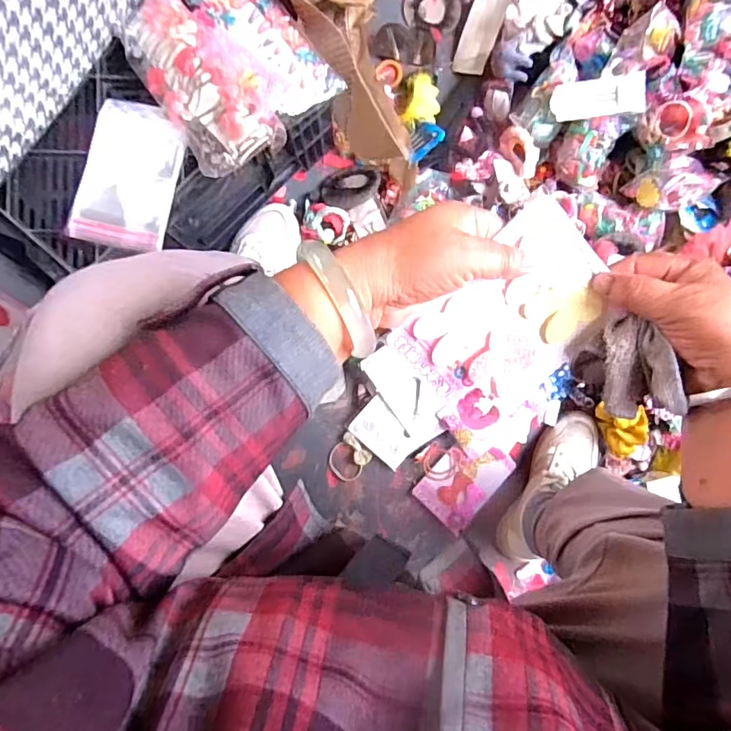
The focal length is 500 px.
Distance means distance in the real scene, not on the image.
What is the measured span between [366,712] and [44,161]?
662mm

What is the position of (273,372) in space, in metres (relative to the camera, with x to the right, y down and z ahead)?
(-0.045, 0.003, 0.270)

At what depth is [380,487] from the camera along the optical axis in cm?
77.9

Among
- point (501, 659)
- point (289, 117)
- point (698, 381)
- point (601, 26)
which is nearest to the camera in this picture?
point (501, 659)

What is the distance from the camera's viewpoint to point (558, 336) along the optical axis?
0.319 m

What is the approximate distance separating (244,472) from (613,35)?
2.738 ft

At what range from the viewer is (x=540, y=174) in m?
0.784

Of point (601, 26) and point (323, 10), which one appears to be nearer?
point (323, 10)

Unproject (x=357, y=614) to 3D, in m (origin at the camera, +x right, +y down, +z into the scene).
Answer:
(-0.002, 0.126, 0.264)

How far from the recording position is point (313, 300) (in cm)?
27.3

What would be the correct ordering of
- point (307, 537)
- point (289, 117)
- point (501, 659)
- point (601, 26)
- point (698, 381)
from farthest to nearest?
1. point (601, 26)
2. point (289, 117)
3. point (307, 537)
4. point (698, 381)
5. point (501, 659)

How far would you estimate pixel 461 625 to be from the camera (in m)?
0.253

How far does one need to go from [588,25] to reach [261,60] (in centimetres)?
51.3

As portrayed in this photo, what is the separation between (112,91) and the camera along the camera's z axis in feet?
2.075

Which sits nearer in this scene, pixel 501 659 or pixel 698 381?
pixel 501 659

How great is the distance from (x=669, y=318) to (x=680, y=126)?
568mm

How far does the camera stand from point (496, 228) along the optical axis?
0.305 m

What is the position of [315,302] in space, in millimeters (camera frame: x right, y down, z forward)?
(-24, -34, 273)

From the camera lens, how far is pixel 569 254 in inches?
12.03

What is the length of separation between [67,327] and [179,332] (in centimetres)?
8.9

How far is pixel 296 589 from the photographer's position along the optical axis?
0.890ft

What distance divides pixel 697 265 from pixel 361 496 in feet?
1.976

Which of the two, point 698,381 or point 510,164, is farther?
point 510,164
